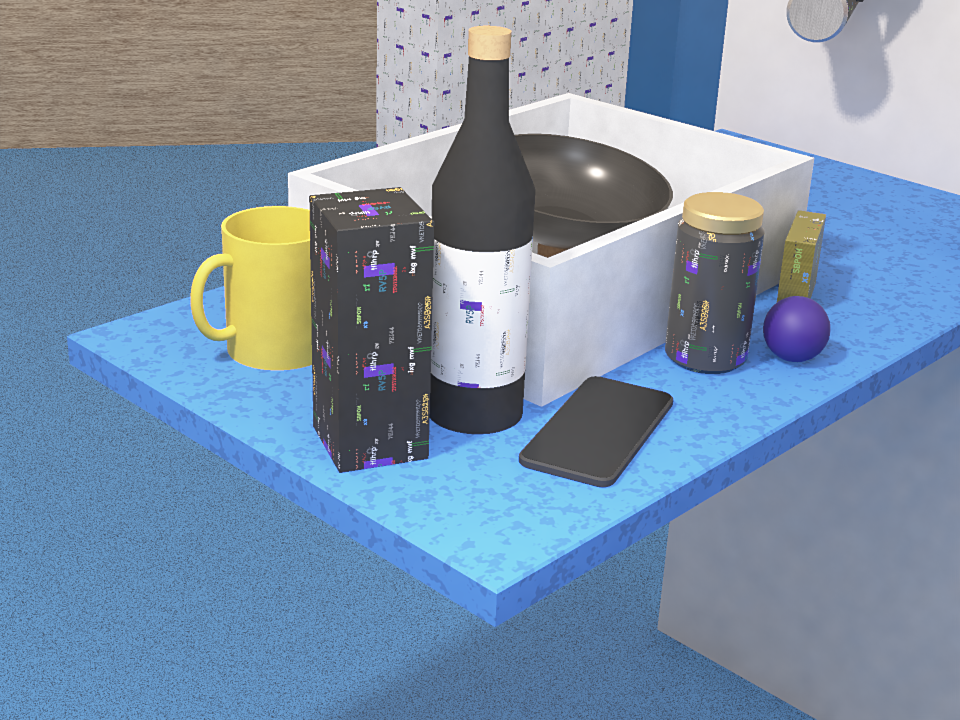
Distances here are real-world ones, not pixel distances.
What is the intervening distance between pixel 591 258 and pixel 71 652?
4.322 feet

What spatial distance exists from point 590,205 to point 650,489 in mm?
440

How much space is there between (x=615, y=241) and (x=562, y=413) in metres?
0.147

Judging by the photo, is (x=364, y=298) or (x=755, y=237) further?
(x=755, y=237)

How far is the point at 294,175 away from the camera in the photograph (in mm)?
1242

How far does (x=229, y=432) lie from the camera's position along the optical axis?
1.071 meters

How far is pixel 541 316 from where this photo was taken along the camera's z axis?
109.3 centimetres

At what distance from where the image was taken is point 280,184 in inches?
158.10

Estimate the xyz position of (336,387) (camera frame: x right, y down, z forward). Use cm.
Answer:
(-10.1, 1.9, 99.4)

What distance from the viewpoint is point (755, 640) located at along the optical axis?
6.775 ft

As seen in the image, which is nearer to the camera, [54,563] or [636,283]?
[636,283]

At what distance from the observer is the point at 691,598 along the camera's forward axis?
2132 mm

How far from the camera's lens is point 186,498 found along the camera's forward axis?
8.193 feet

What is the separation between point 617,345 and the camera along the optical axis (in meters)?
1.182

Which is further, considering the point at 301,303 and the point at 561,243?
the point at 561,243

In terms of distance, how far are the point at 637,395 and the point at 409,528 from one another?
10.22 inches

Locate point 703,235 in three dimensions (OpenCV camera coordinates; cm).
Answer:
(18.0, -10.0, 113.6)
